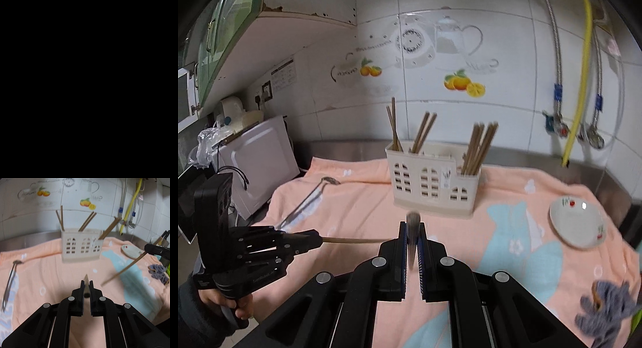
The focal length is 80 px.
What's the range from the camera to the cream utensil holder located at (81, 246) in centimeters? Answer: Around 33.0 centimetres.
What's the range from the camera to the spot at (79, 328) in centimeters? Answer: Around 14.8 centimetres.
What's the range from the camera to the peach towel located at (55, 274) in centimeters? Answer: Around 28.4 centimetres.
